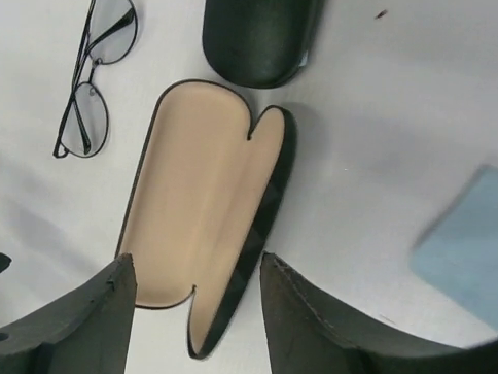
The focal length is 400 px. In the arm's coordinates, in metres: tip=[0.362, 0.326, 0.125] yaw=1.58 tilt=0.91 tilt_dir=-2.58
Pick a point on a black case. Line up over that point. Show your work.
Black case: pixel (263, 5)
Going straight down, the gripper lands at: (308, 215)
Offset right in the picture ≈ -0.017 m
Offset up in the picture ≈ 0.115 m
Picture right, in the arm's axes = (cos(yaw), sin(yaw)) = (cos(1.58), sin(1.58)) = (-0.009, 1.000)
Picture up, in the arm's axes = (-sin(yaw), cos(yaw)) = (-1.000, -0.009)
Move = offset right · picture right + offset up · picture up = -0.017 · (-0.009, 1.000) + 0.115 · (-1.000, -0.009) = (-0.115, -0.018) m
Target = tip + move = (0.362, 0.326) + (-0.115, -0.018) = (0.247, 0.308) m
Length of the move = √((-0.115)² + (-0.018)²) = 0.116 m
Lined up before moving (within 0.02 m)? 0.116 ≥ 0.02, so no
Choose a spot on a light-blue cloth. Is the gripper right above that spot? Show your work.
Light-blue cloth: pixel (473, 256)
Going straight down, the gripper lands at: (308, 215)
Offset right in the picture ≈ 0.086 m
Offset up in the picture ≈ -0.015 m
Picture right, in the arm's axes = (cos(yaw), sin(yaw)) = (cos(1.58), sin(1.58)) = (-0.009, 1.000)
Picture up, in the arm's axes = (-sin(yaw), cos(yaw)) = (-1.000, -0.009)
Move = offset right · picture right + offset up · picture up = 0.086 · (-0.009, 1.000) + (-0.015) · (-1.000, -0.009) = (0.014, 0.086) m
Target = tip + move = (0.362, 0.326) + (0.014, 0.086) = (0.376, 0.412) m
Length of the move = √(0.014² + 0.086²) = 0.087 m
Lined up (within 0.02 m)? 0.087 ≥ 0.02, so no
